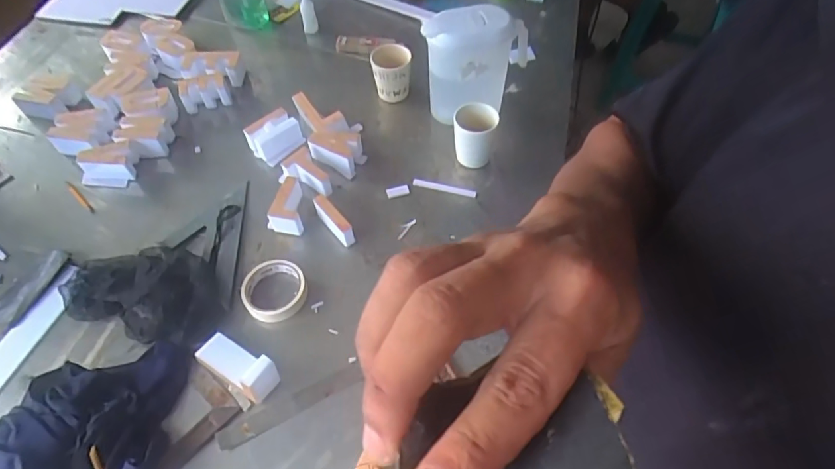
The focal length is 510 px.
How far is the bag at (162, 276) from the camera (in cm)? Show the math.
Endpoints: (61, 294), (233, 226)
Real size ≈ 27.4 cm
Size in pixels = √((233 - 61)² + (294 - 226)²) = 185 px
Depth = focal length × real size / size in pixels = 510 × 27.4 / 185 = 75.5 cm
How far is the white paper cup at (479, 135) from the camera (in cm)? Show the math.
Endpoints: (476, 102), (476, 168)
Real size ≈ 11.2 cm
Size in pixels = 168 - 102 = 66 px
Depth = focal length × real size / size in pixels = 510 × 11.2 / 66 = 86.5 cm
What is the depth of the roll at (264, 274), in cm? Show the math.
Endpoints: (240, 291), (308, 291)
Real size ≈ 9.9 cm
Size in pixels = 308 - 240 = 68 px
Depth = focal length × real size / size in pixels = 510 × 9.9 / 68 = 74.2 cm
